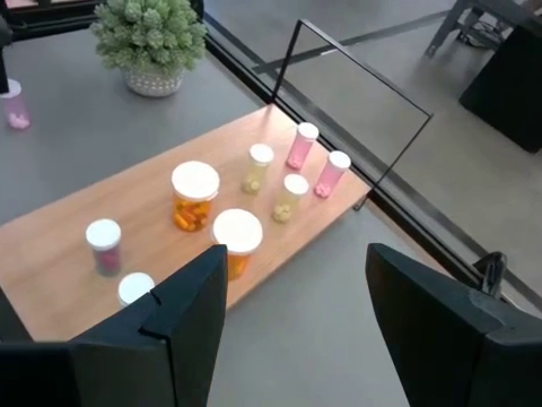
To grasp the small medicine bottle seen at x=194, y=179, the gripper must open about 38 millimeters.
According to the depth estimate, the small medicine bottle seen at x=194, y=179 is 350 millimeters from the camera.
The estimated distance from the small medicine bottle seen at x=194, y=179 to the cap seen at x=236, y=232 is 67 millimeters.
